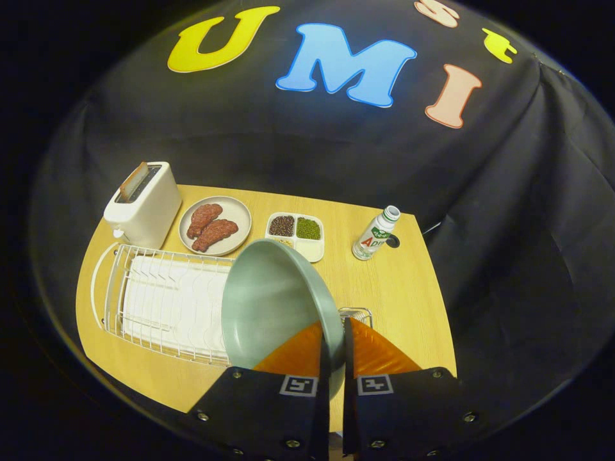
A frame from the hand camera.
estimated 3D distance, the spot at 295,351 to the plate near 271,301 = 0.131 meters
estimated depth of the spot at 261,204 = 0.634 meters
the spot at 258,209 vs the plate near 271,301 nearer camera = the plate near 271,301
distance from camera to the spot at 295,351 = 0.095 meters
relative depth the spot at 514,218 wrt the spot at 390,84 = 0.093 meters
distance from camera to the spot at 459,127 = 0.507 meters
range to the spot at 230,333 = 0.228 meters
